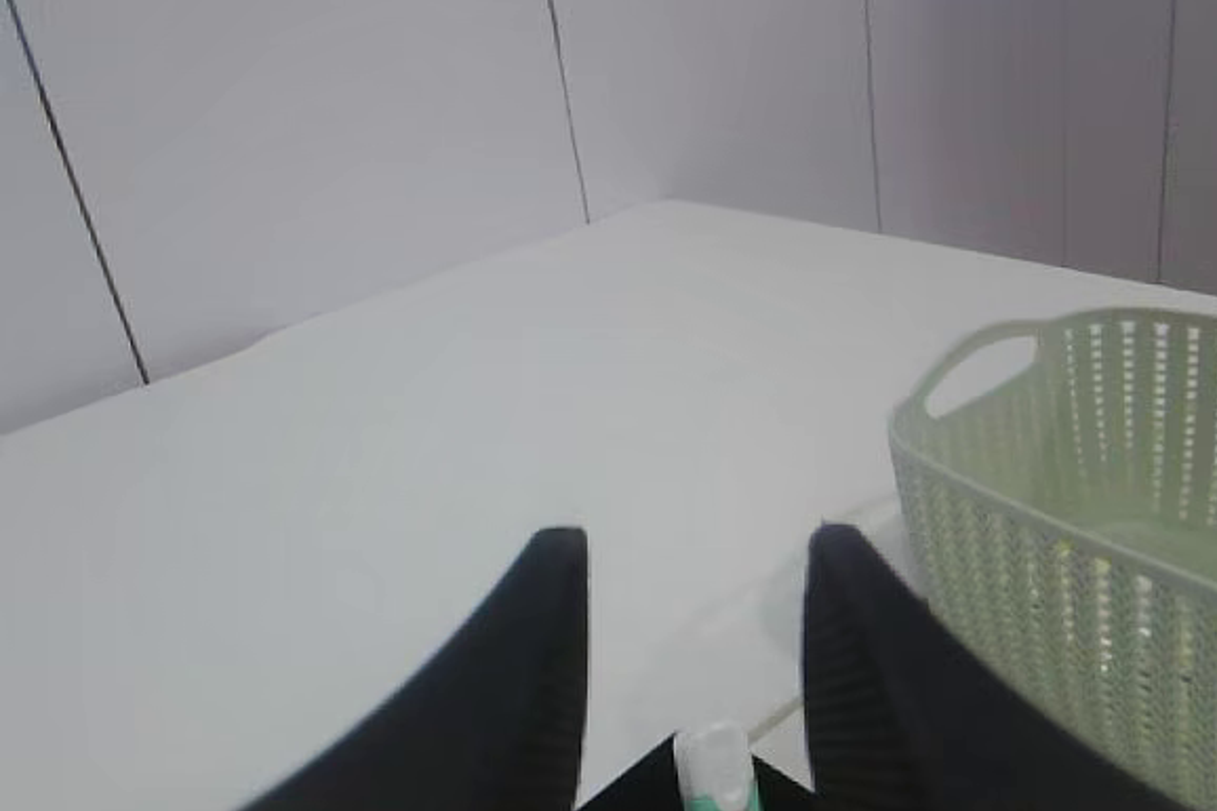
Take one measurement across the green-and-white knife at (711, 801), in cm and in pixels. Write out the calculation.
Physical span ≈ 1.5 cm
Edge pixels: (685, 807), (757, 793)
Apparent span = √((757 − 685)² + (807 − 793)²) = 73 px
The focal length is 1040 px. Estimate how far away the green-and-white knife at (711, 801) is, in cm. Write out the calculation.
Distance = focal length × physical span ÷ apparent span = 1040 × 1.5 ÷ 73 = 21.4 cm
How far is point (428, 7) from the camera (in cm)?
83.5
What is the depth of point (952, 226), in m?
1.326
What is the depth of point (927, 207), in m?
1.286
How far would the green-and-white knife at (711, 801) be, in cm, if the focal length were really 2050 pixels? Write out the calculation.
Distance = focal length × physical span ÷ apparent span = 2050 × 1.5 ÷ 73 = 42.1 cm
